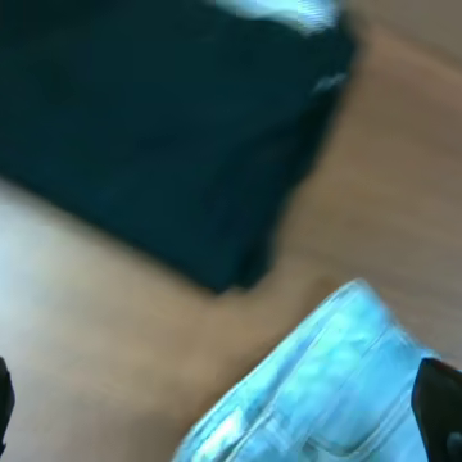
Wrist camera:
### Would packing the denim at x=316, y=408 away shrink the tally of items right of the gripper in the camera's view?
yes

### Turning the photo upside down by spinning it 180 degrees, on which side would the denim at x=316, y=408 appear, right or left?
left

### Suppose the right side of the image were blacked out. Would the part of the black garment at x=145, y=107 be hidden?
no

